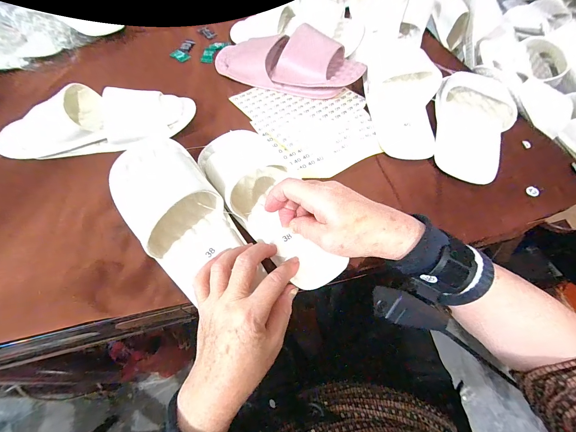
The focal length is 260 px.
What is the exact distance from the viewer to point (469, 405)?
34.61 inches

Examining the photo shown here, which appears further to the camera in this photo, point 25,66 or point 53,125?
point 25,66

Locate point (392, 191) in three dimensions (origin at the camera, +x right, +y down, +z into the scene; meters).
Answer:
(0.135, -0.032, 0.335)

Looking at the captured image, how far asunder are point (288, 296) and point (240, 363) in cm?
7.3

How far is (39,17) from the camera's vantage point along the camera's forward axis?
484mm

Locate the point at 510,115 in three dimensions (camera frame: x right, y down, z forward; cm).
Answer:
(31.5, -14.2, 36.8)

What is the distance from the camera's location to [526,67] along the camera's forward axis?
52.6cm

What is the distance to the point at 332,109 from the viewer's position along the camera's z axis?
16.38 inches

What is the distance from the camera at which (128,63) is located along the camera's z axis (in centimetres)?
50.0

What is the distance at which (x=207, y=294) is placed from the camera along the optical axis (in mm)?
243

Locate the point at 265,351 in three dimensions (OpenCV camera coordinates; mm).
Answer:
(-19, 115, 221)

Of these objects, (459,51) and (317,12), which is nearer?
(317,12)

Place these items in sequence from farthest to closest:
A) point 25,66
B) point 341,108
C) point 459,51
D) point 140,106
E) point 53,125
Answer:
point 459,51 > point 25,66 > point 341,108 > point 140,106 > point 53,125

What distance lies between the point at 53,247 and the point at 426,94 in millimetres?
541

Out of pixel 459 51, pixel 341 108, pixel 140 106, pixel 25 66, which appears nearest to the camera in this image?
pixel 140 106

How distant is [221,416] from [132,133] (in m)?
0.354

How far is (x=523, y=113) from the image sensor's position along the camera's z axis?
0.409 m

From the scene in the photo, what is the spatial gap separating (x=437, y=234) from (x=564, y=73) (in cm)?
56.2

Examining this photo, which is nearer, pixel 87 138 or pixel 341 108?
pixel 87 138

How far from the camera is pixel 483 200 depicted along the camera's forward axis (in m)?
0.327

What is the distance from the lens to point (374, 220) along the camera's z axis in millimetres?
218

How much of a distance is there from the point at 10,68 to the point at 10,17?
9.2 centimetres

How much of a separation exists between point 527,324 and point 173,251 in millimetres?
336
